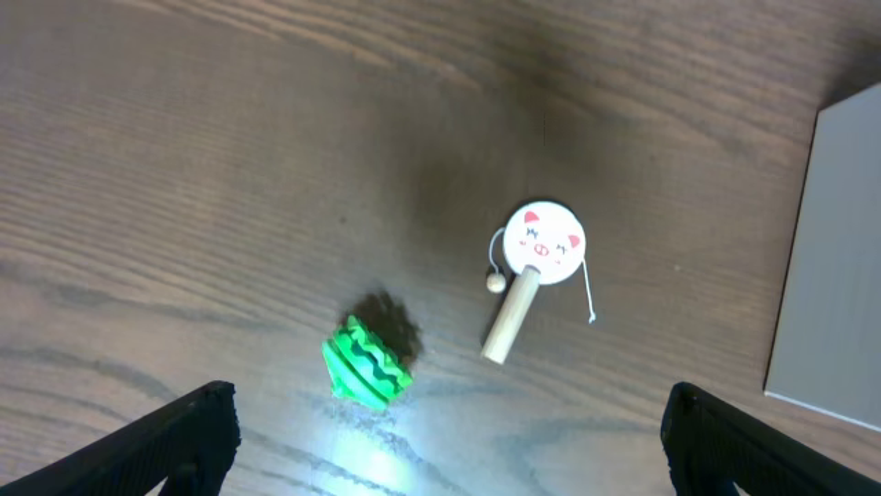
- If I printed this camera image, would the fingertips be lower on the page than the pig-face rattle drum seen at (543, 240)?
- Yes.
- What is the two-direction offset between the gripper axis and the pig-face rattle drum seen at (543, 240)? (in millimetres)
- You'd move 61 mm to the right and 43 mm down.
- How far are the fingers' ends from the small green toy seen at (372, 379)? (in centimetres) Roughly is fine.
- 14 cm, roughly.
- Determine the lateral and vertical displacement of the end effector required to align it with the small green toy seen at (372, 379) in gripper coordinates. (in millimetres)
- To center the small green toy seen at (372, 379) on the tool axis, the gripper moves 36 mm to the left and 88 mm down.
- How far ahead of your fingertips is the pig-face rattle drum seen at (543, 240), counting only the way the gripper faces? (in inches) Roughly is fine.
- Around 7 in to go.
